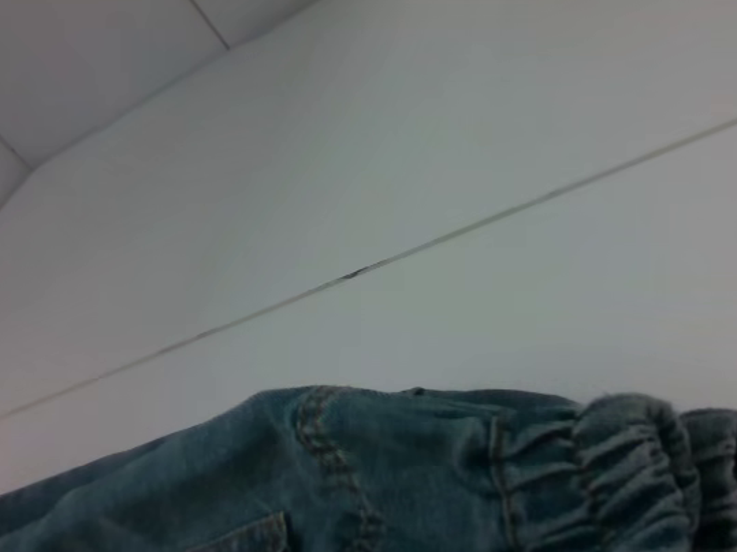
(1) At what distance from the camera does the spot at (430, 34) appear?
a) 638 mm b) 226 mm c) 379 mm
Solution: a
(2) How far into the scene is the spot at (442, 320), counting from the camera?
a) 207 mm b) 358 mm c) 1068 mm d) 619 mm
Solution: b
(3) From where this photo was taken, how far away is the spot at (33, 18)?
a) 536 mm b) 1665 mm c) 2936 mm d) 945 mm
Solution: d
